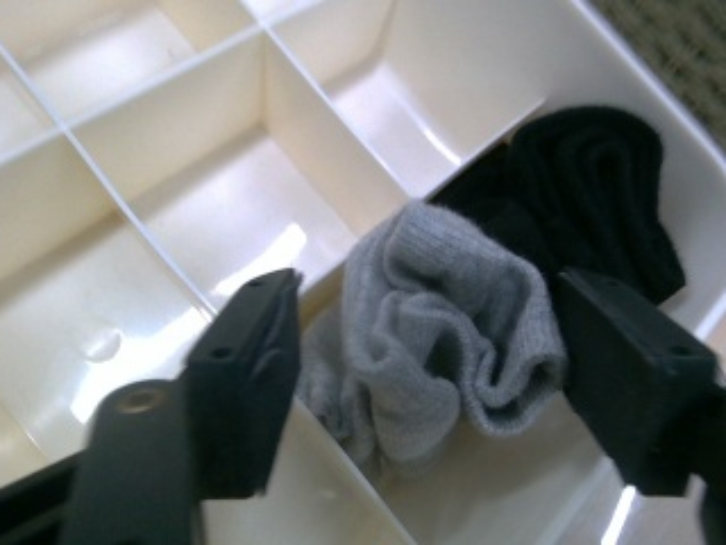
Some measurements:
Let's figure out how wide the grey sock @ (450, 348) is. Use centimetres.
4.0

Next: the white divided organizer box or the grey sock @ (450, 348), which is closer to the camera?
grey sock

